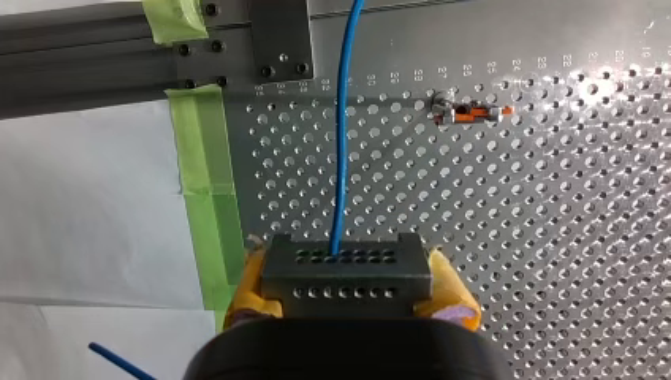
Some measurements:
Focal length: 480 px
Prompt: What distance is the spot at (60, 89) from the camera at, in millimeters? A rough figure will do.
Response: roughly 449 mm

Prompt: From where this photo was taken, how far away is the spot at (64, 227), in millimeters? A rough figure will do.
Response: roughly 480 mm

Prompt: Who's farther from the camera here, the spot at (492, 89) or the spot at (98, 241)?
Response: the spot at (98, 241)

